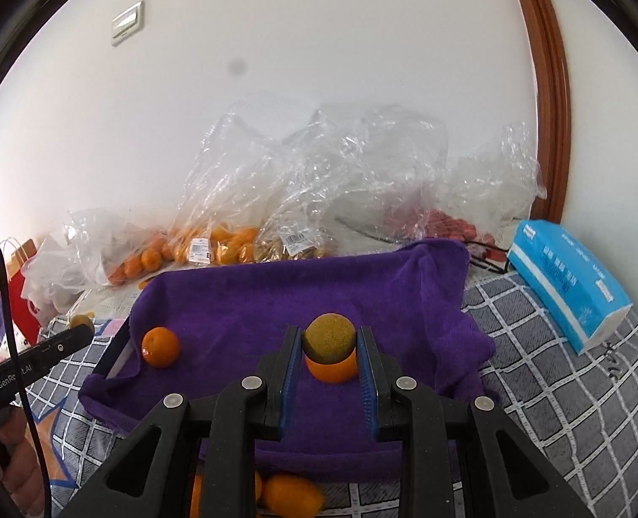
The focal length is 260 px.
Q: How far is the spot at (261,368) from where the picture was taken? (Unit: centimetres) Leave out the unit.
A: 8.7
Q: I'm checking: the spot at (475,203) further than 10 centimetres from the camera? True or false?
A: true
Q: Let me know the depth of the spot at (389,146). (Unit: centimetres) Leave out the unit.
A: 21.8
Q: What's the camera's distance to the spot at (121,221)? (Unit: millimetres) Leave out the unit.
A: 339
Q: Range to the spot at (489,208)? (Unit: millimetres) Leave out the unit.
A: 326
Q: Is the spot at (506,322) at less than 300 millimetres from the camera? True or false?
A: true
